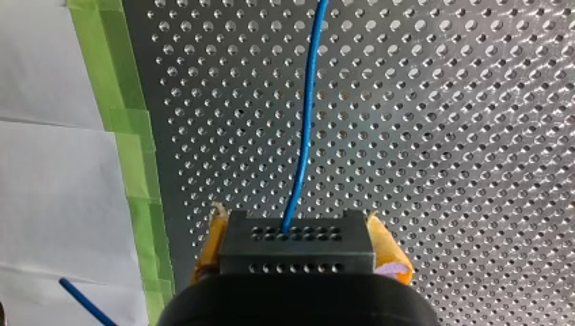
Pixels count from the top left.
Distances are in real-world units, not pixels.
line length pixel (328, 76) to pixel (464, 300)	0.321 m
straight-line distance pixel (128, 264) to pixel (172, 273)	0.059 m
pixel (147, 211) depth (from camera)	0.474 m
